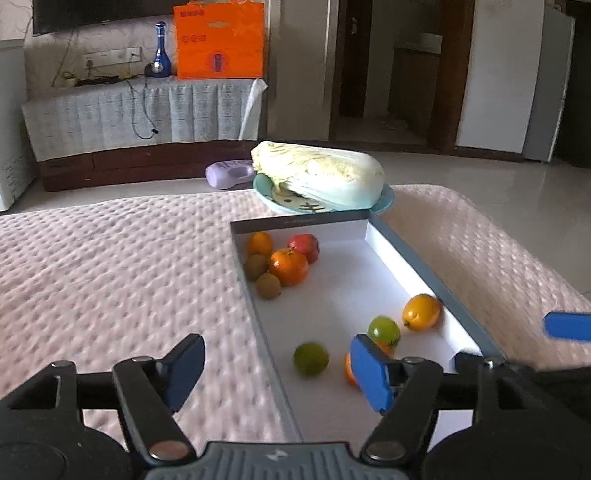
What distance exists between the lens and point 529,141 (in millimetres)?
2699

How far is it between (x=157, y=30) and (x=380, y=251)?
1.830 m

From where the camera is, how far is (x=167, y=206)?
0.516m

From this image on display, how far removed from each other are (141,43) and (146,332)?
79.13 inches

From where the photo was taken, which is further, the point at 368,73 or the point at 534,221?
the point at 368,73

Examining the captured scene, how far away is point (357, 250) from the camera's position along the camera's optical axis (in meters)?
0.443

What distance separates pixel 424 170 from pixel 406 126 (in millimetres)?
1117

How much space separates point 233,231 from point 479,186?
86.70 inches

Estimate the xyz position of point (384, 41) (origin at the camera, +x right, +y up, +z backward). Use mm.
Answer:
(889, 1943, -3134)

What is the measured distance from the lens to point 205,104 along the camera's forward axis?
5.361ft

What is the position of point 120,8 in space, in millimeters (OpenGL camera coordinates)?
(-935, 1289, -1541)

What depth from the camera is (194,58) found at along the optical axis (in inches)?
60.22

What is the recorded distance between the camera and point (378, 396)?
0.349 feet

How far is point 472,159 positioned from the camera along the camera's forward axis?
8.734 feet

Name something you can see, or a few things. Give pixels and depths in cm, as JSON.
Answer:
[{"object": "blue plate", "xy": [385, 199], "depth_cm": 51.7}, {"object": "pink quilted cover", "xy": [84, 268], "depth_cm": 38.0}, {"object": "cabbage", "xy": [319, 172], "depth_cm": 49.8}]

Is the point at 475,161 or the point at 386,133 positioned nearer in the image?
the point at 475,161

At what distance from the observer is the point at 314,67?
2.029m

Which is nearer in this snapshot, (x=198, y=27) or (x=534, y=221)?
(x=198, y=27)
